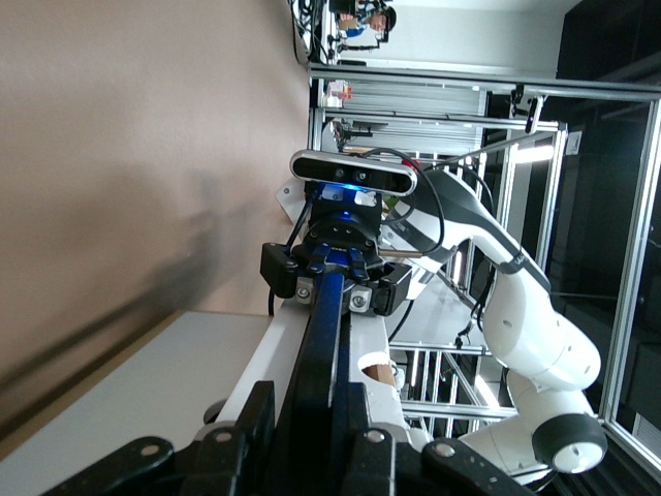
hand-cam up/down offset from the gripper's centerline to the handle bar at pixel 322,331 = 3 cm up.
